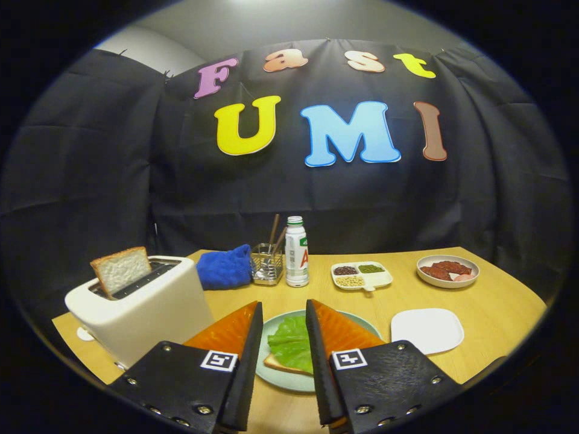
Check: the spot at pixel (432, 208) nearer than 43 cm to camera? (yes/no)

no

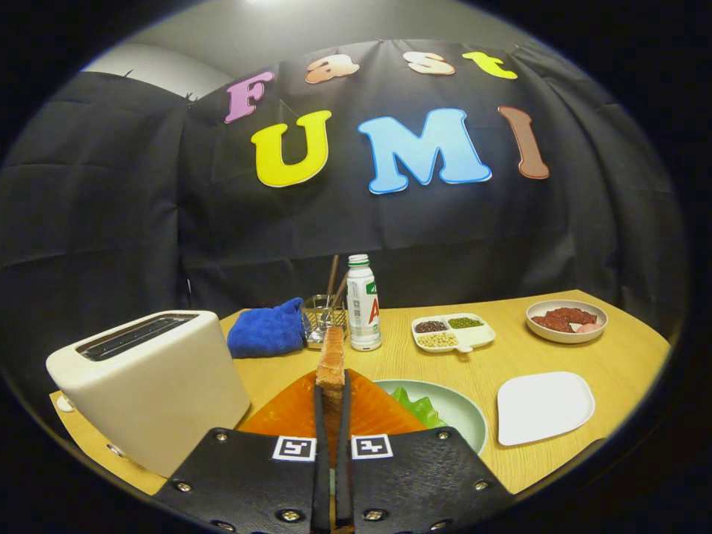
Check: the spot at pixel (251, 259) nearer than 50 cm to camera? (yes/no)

no

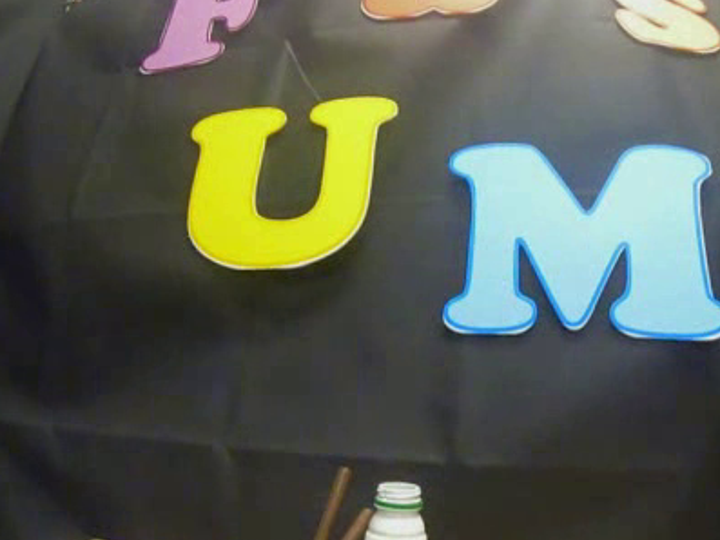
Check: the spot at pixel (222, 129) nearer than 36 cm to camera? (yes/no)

no

